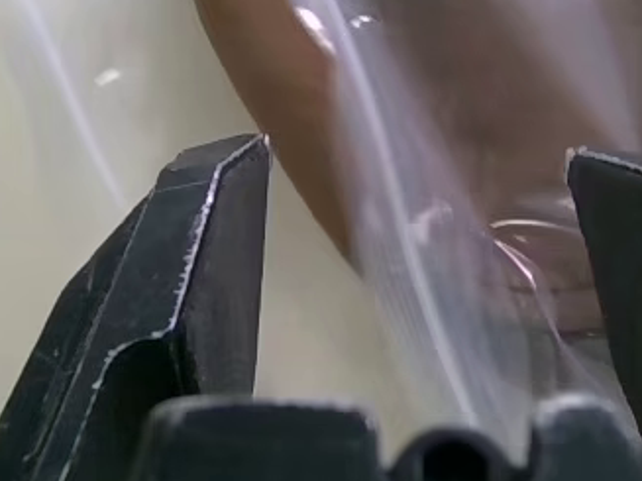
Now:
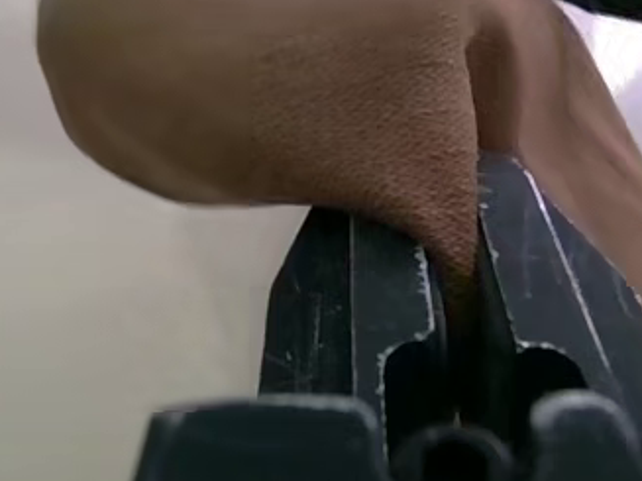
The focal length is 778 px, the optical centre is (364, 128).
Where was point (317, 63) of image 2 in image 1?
moved
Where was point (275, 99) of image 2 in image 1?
moved
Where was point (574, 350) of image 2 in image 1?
on the gripper
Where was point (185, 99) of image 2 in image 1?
moved
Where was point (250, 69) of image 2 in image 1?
moved
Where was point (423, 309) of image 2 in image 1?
on the gripper
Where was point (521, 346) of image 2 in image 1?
on the gripper
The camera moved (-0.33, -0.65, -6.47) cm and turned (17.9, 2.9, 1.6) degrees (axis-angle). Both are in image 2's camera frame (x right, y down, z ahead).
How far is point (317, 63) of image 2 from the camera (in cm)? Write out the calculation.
Same point in image 1: it moved, so can't triangulate
Estimated depth ~ 8.2 cm
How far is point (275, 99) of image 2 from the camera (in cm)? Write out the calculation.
Same point in image 1: it moved, so can't triangulate
Estimated depth ~ 8.1 cm
